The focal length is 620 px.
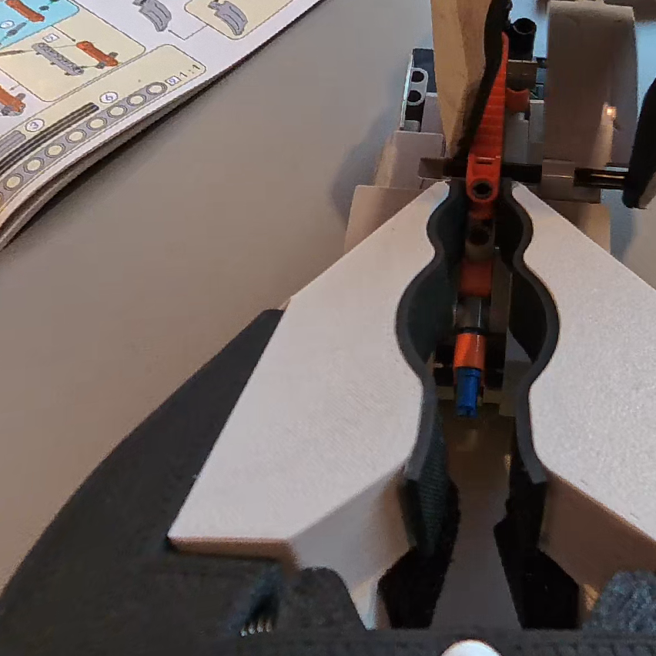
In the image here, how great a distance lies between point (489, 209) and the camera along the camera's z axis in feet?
0.441

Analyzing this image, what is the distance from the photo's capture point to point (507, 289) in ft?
0.467

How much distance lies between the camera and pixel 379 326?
94 mm

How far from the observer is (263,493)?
77 mm

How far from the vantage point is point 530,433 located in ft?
0.244

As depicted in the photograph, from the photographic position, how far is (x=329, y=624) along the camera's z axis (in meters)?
0.063

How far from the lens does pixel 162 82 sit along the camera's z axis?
0.249 meters
